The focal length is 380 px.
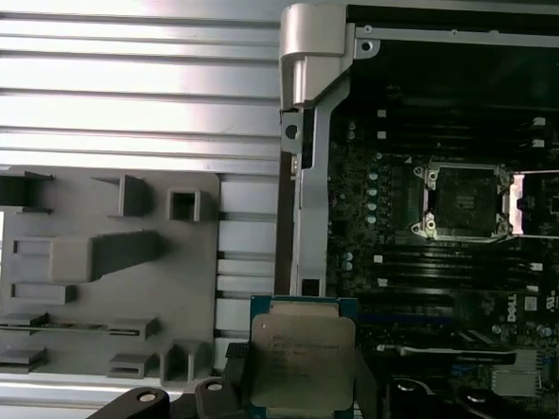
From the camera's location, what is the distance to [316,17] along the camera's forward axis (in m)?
0.214

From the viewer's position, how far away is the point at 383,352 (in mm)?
296

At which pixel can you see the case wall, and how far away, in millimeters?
[305, 161], 229 millimeters

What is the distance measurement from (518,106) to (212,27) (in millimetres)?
313

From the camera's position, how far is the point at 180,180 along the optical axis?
0.379 metres

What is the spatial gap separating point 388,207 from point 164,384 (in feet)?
0.866

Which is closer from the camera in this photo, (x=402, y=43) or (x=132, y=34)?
(x=402, y=43)

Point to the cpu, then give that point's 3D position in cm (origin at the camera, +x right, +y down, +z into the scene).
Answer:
(300, 362), at (0.8, 6.2, 15.2)

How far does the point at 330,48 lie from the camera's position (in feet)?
0.701

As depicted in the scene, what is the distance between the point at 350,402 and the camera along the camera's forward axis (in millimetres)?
151

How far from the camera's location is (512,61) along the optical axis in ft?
0.791

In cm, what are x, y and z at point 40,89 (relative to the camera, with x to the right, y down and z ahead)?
(-25.1, -12.6, 39.0)

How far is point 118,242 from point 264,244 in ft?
0.474

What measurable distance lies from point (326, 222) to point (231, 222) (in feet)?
0.617

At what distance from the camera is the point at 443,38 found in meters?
0.215

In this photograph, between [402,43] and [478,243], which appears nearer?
[402,43]

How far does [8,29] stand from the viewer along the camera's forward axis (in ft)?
1.285

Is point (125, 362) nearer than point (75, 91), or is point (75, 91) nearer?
point (125, 362)

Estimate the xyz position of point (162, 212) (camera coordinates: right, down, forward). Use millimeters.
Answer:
(-118, 3, 378)
